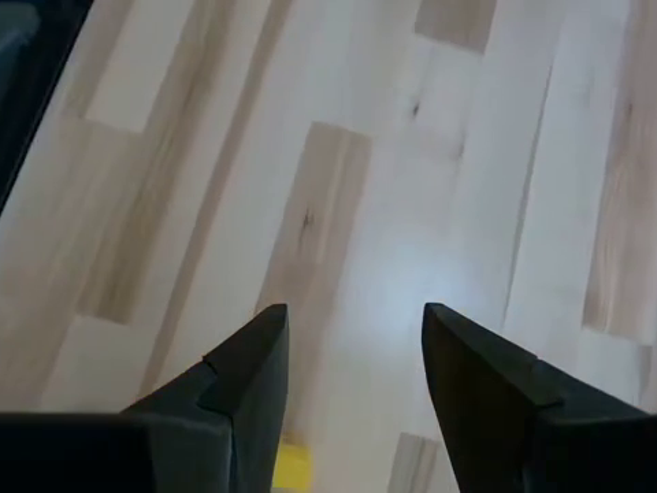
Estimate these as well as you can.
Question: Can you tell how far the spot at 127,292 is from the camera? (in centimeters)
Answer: 22.4 cm

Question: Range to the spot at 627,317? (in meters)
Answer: 0.255 m

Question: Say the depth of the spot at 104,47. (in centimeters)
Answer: 24.5 cm

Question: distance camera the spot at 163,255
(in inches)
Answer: 9.0 in

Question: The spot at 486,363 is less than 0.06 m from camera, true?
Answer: no

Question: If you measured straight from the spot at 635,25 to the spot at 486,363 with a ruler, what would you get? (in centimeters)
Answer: 32.3 cm

